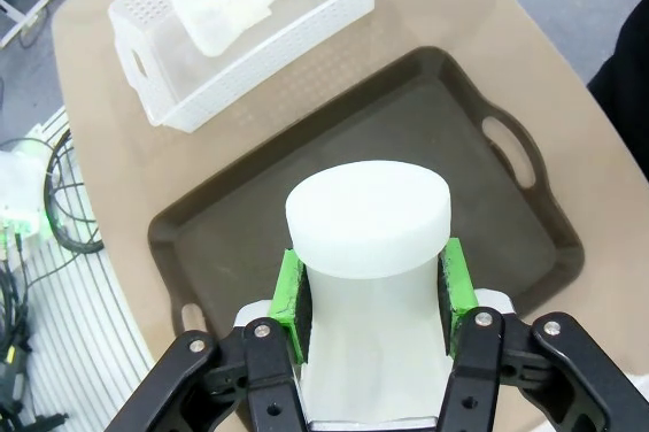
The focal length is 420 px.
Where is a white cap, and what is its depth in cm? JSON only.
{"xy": [365, 220], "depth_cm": 11.9}
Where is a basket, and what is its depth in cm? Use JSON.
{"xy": [182, 79], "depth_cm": 47.9}
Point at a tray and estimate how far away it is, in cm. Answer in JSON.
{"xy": [419, 113], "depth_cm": 43.5}
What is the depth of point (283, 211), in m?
0.430
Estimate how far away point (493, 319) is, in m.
0.100
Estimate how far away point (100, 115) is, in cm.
48.6
